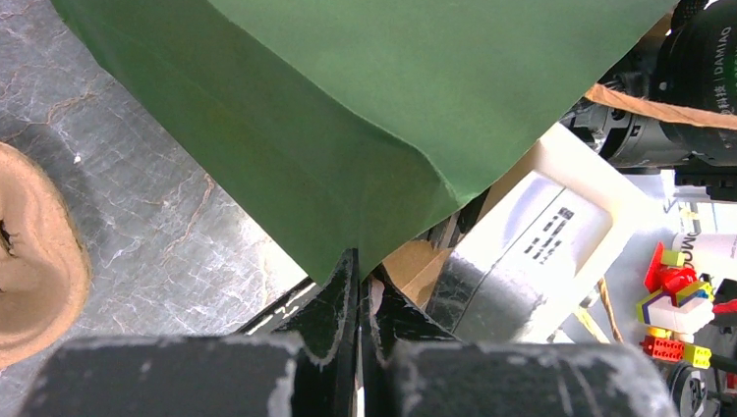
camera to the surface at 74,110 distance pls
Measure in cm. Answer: 25.8 cm
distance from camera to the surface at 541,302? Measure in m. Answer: 0.094 m
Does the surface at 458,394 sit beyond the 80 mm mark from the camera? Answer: No
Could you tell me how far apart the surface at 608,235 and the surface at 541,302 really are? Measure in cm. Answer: 2.6 cm
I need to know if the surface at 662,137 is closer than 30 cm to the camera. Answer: Yes
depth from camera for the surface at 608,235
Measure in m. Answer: 0.103 m
